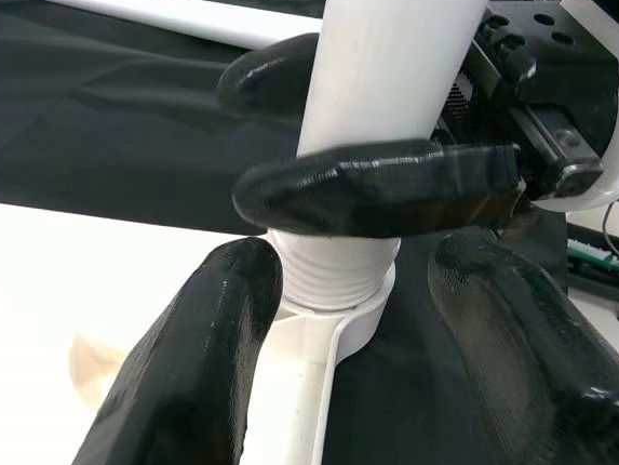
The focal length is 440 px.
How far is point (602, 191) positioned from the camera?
129mm

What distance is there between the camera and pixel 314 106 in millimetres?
120

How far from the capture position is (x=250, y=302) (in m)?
0.075

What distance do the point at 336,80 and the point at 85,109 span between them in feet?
0.944

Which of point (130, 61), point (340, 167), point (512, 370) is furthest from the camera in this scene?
point (130, 61)

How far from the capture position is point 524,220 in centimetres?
13.7

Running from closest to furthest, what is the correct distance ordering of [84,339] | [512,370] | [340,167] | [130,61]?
[512,370], [340,167], [84,339], [130,61]

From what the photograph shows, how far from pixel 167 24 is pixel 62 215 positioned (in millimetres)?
244

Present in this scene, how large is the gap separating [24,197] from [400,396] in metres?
0.245

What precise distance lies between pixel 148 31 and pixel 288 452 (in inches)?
15.90

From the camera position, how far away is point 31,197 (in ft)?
0.880

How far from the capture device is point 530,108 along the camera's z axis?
0.377 feet

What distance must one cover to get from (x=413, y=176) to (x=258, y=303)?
0.156 ft

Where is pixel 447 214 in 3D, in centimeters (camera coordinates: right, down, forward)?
(3.4, -0.4, 10.9)

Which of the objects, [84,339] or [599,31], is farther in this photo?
[84,339]

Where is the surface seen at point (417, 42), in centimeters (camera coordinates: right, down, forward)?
(2.5, -4.4, 10.0)

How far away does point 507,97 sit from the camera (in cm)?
11.7

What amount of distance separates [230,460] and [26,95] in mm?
387

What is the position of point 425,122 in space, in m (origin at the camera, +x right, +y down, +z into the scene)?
(0.030, -0.029, 0.114)

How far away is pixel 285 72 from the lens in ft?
0.486

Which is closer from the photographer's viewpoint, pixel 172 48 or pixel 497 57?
pixel 497 57

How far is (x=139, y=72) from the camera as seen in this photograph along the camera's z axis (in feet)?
1.202

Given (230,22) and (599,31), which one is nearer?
(599,31)
